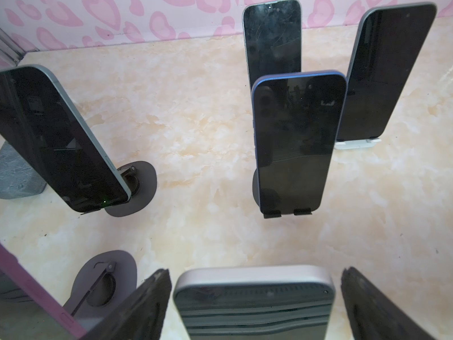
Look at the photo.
Shove the blue phone at column 298, row 102 away from the purple phone at column 30, row 303: does it go right or left in this picture?
Right
Does moving the stand at column 138, row 172 to the image centre require increasing its x-coordinate?
Yes
If the blue phone at column 298, row 102 were pushed to the left in the image, would it end up nearer the photo's centre?
Yes
